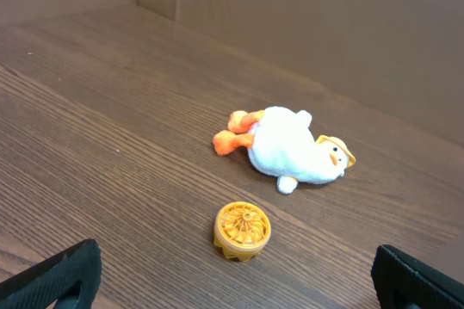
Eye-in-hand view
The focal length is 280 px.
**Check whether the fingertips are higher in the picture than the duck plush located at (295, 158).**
Nope

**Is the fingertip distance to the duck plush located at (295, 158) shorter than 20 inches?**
Yep

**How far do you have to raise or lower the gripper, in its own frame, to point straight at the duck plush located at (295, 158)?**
Down by 2.7 inches

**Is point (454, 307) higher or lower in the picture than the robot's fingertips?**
Lower

